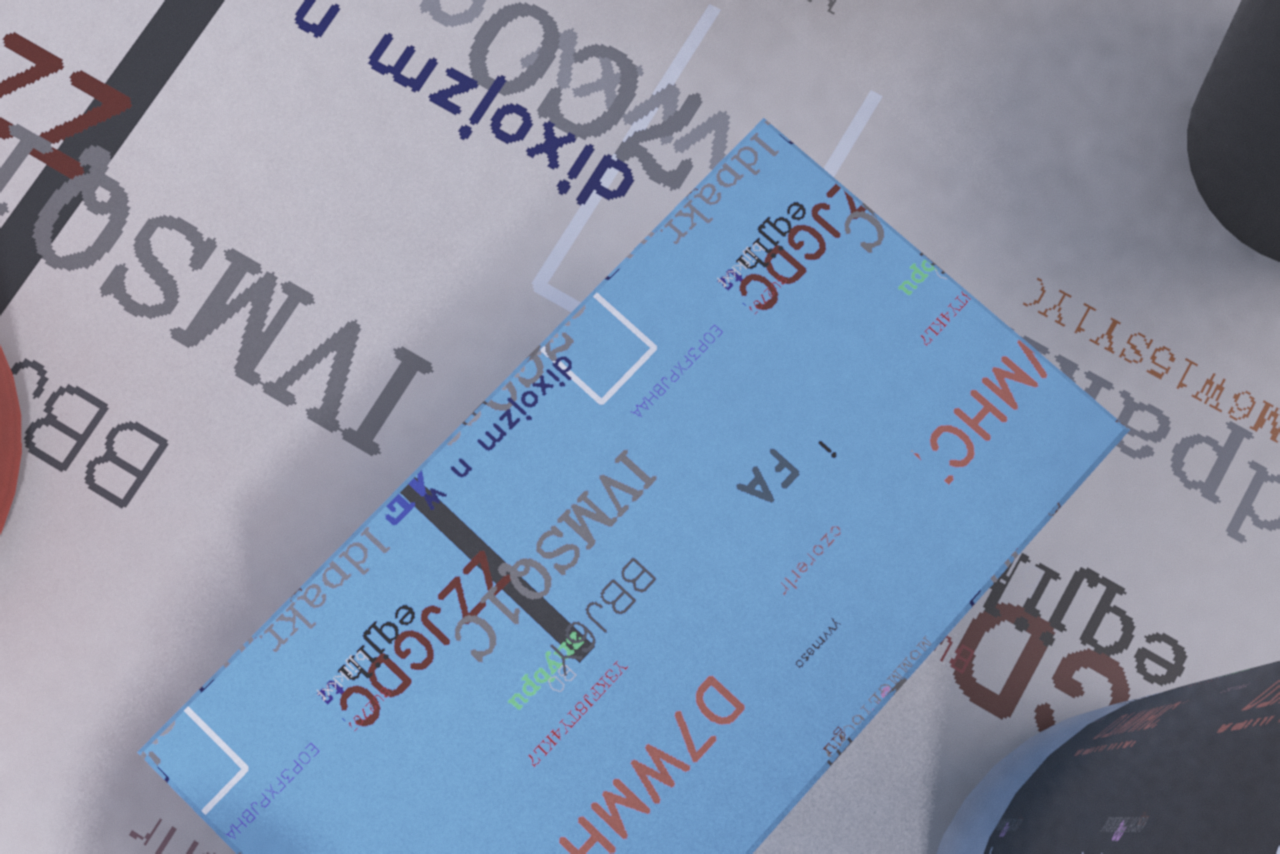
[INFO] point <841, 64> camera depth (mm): 318
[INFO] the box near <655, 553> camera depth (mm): 218
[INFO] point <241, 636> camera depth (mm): 292
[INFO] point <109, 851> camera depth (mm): 284
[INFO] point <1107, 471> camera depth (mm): 299
